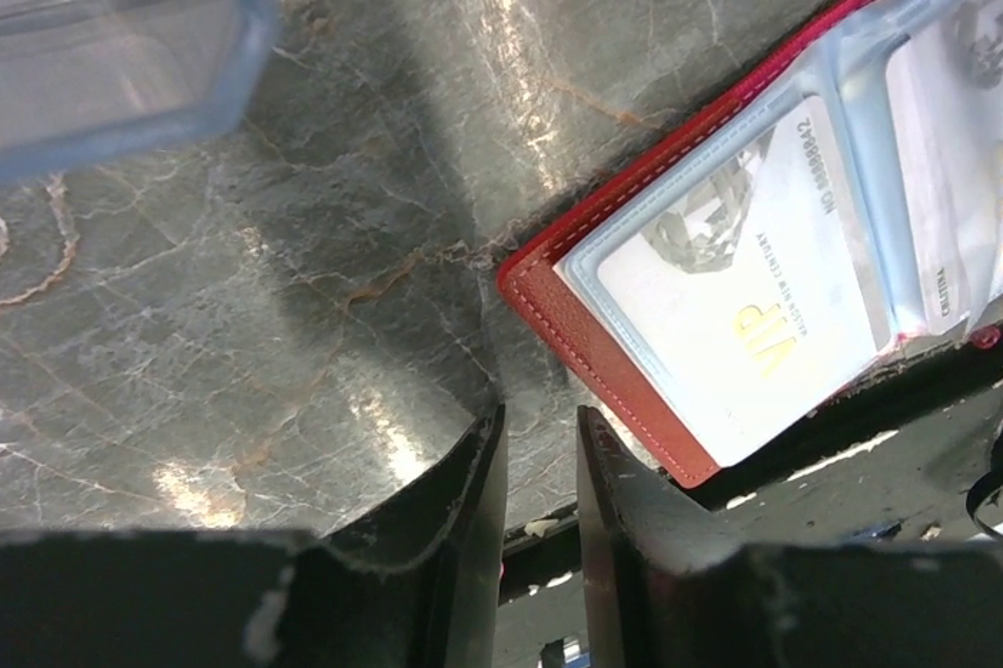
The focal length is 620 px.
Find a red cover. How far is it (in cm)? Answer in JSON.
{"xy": [537, 293], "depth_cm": 12.6}
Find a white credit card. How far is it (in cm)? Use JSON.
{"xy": [743, 313], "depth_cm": 14.3}
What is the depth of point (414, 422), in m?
0.144
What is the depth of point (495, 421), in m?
0.135
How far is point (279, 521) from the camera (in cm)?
15.0
